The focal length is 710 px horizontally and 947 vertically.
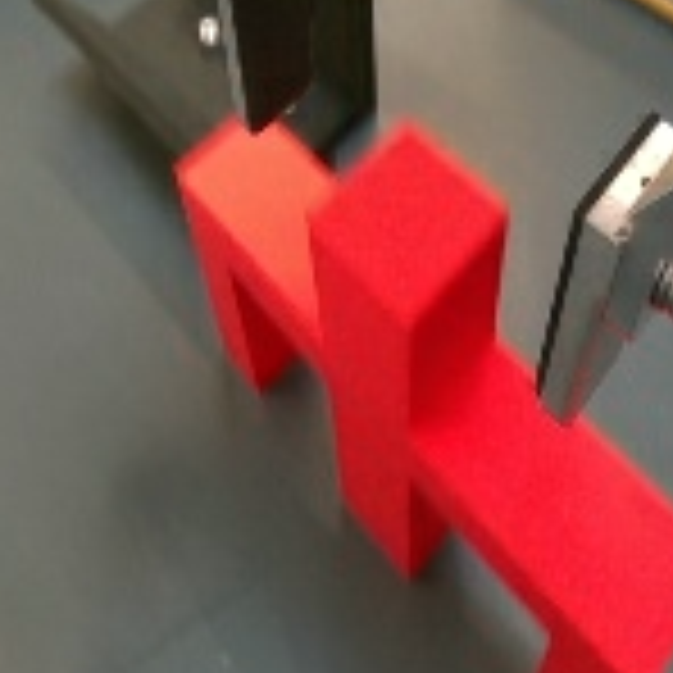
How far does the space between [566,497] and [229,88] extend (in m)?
0.216

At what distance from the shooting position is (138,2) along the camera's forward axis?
0.357 meters

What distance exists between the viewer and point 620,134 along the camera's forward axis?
0.291m

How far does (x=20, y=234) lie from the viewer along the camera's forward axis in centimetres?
29.3

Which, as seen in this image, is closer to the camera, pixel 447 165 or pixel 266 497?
pixel 447 165

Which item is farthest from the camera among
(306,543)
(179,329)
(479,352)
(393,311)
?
(179,329)

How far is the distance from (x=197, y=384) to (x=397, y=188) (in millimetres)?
126

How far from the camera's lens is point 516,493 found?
0.153 metres

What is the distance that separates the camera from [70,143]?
0.315m

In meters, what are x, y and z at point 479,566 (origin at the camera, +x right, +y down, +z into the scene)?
(0.044, 0.053, 0.215)

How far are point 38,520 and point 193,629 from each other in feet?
0.203

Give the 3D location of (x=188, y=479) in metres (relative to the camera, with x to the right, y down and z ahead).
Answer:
(-0.049, 0.036, 0.237)

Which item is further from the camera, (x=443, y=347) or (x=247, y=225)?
(x=247, y=225)

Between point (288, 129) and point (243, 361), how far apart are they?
0.089m

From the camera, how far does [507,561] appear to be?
152 millimetres

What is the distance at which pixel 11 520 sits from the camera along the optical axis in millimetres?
235

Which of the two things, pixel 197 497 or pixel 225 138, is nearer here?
pixel 225 138

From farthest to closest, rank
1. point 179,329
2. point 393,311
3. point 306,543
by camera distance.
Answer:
point 179,329 > point 306,543 > point 393,311

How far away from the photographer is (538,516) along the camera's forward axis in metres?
0.150

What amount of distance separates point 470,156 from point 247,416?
0.124 m

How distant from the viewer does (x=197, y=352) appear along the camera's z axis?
259 millimetres

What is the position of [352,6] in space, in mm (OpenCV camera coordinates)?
(6, -95, 275)

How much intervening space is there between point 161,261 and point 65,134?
0.077 meters
